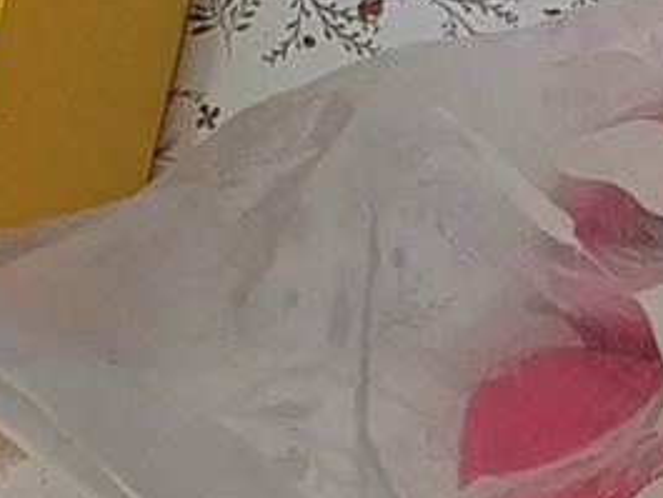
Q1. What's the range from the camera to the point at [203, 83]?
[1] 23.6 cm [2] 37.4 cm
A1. [2] 37.4 cm

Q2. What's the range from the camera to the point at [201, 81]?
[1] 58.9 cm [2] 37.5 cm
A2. [2] 37.5 cm

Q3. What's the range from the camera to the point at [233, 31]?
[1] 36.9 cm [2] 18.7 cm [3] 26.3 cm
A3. [1] 36.9 cm

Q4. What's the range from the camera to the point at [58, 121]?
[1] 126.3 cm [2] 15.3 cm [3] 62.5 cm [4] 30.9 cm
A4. [4] 30.9 cm

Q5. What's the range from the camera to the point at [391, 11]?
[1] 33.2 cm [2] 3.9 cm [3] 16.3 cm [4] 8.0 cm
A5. [1] 33.2 cm

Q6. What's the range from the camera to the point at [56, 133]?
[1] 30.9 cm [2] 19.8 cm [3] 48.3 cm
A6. [1] 30.9 cm

